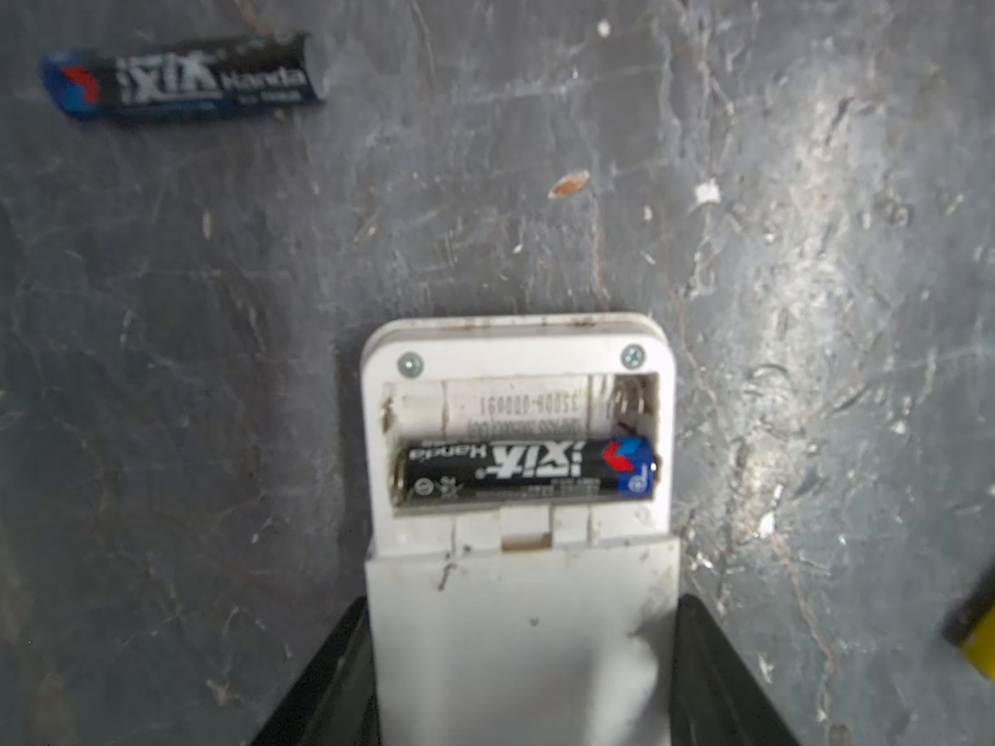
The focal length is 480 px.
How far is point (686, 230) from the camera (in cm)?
8.9
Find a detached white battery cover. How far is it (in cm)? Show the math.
Location: (524, 597)
Edges: (367, 562), (679, 554)
Apparent span = √((679 − 367)² + (562 − 554)²) = 312 px
Physical span ≈ 5.4 cm
Depth = focal length × physical span ÷ apparent span = 480 × 5.4 ÷ 312 = 8.3 cm
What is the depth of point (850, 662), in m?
0.107
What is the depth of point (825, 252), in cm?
8.9
